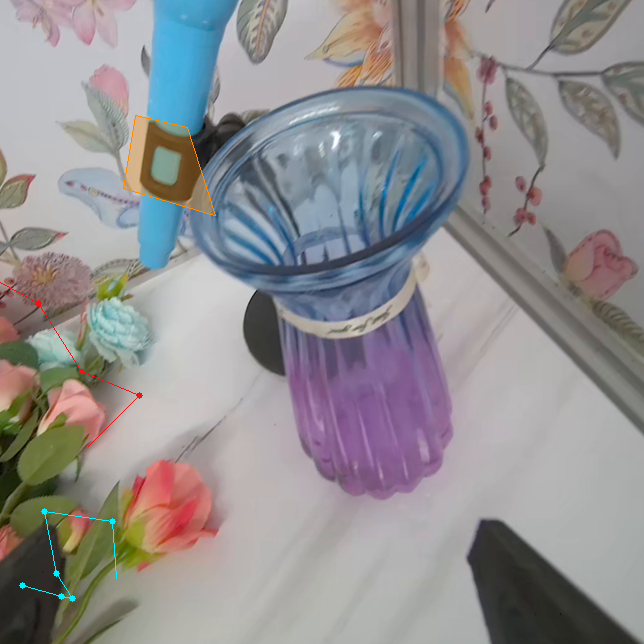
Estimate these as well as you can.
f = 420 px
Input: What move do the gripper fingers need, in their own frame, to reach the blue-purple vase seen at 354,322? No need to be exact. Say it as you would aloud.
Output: Right: three centimetres; up: one centimetre; forward: nine centimetres.
